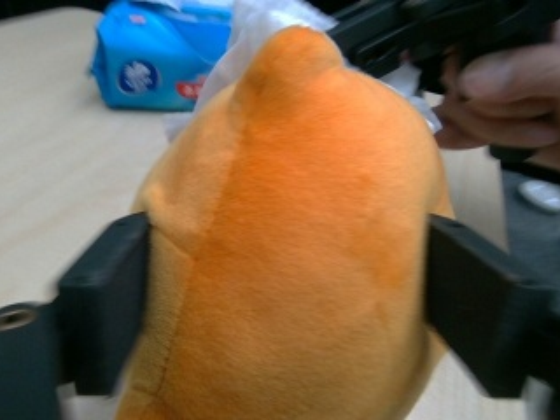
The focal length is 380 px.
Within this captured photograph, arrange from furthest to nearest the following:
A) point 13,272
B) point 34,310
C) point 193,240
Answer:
point 13,272 > point 193,240 > point 34,310

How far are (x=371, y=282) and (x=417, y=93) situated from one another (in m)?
0.114

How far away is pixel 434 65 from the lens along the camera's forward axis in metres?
0.190

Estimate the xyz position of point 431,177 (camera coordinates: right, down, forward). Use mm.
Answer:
(35, -8, 92)

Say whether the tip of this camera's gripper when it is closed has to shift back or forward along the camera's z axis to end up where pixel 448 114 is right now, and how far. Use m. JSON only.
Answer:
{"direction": "forward", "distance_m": 0.093}

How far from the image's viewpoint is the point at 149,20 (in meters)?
0.303

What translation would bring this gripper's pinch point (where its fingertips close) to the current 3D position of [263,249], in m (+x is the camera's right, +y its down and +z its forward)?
(-0.003, 0.000, -0.036)

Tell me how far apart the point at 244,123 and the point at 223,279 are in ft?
0.112

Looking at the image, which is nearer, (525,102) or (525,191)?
(525,102)

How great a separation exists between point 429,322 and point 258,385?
4.3 cm

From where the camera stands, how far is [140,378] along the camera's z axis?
0.260ft

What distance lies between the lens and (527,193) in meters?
1.410

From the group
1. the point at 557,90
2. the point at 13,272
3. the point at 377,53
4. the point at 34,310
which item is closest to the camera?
the point at 34,310

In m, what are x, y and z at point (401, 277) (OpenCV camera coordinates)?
(0.025, 0.014, 0.083)

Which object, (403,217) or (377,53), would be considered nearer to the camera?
(403,217)

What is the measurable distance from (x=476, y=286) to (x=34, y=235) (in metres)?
0.220

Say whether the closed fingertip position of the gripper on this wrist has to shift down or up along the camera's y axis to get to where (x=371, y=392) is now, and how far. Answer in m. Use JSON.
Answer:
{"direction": "down", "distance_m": 0.030}

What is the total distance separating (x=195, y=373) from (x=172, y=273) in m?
0.021

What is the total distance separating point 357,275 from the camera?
79mm

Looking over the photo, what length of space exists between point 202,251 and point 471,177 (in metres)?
0.296

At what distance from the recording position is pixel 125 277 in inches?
2.74

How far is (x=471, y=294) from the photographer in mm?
77

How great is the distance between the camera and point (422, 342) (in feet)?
0.293

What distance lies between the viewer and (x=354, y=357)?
7.7 centimetres

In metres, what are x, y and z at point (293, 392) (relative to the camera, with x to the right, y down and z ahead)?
(0.002, 0.036, 0.074)

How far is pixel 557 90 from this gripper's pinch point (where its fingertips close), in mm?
134

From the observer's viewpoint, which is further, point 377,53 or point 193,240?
point 377,53
